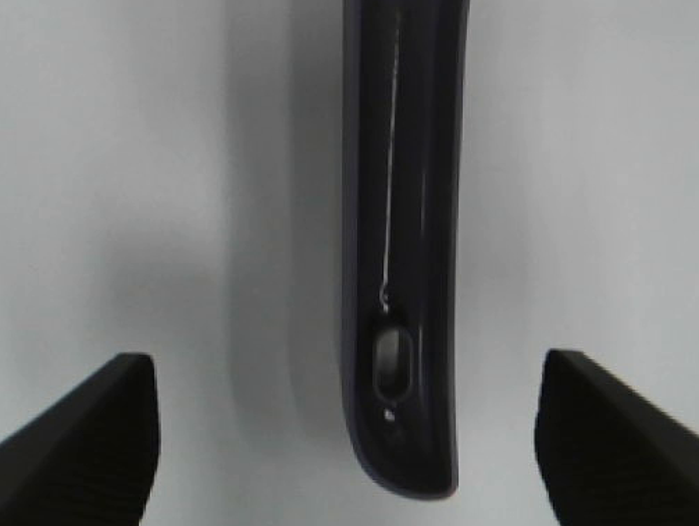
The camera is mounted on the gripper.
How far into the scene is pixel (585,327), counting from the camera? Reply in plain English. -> The estimated depth of pixel (585,327) from the camera is 210 millimeters.
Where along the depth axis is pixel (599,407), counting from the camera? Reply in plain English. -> The range from the camera to pixel (599,407) is 98 millimeters.
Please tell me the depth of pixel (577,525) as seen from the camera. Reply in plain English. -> The z-distance from the camera to pixel (577,525) is 108 millimeters.
